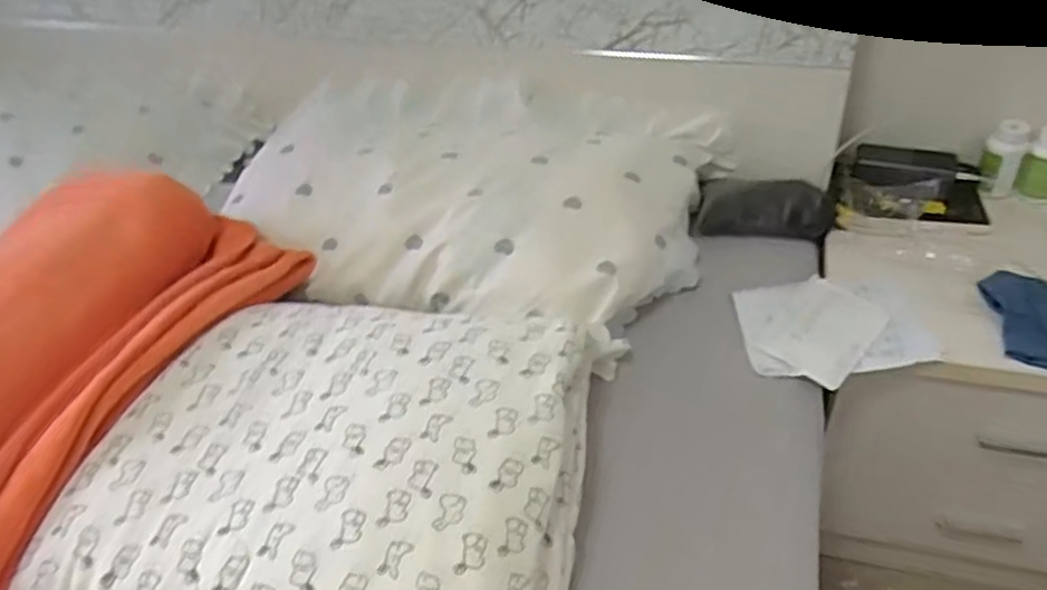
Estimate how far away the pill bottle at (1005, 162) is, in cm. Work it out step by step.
Edges: (1019, 119), (987, 195)
Actual size ≈ 11.4 cm
Size in pixels = √((1019 − 987)² + (195 − 119)²) = 82 px
Focal length ≈ 750 px
Distance from the camera = focal length × actual size ÷ size in pixels = 750 × 11.4 ÷ 82 = 104.3 cm
